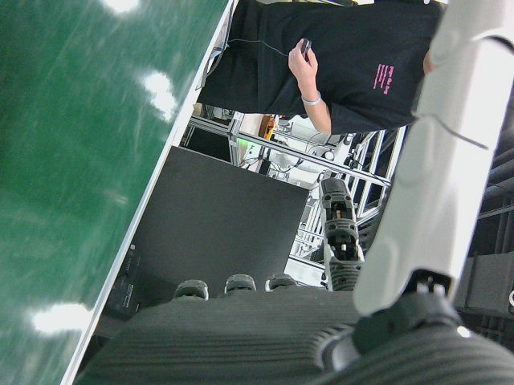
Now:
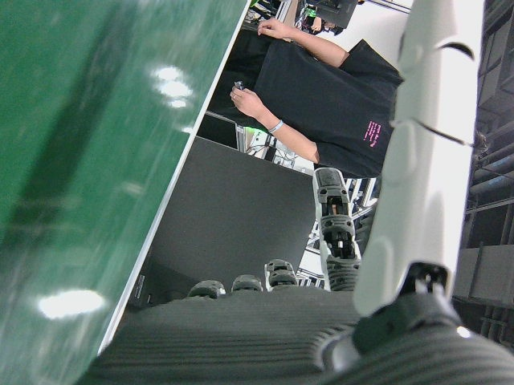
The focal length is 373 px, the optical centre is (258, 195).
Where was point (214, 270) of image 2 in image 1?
[203, 280]
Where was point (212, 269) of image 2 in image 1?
[200, 278]
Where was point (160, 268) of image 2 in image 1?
[149, 278]
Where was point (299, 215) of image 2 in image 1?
[285, 224]
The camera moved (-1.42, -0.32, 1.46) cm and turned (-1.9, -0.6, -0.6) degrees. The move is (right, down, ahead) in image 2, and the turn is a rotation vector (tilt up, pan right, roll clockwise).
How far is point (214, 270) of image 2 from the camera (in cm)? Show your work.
Same point in image 1: (203, 280)
Lens distortion: small
Without the rotation = (203, 280) rotated by (1.9, 0.6, 0.6) degrees = (207, 266)
Parallax in x = 207 - 214 = -7 px, too small to triangulate
Depth: about 56.1 cm
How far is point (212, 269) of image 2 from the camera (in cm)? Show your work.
Same point in image 1: (200, 278)
Lens distortion: small
Without the rotation = (200, 278) rotated by (1.9, 0.6, 0.6) degrees = (204, 264)
Parallax in x = 204 - 212 = -8 px, too small to triangulate
Depth: about 56.2 cm
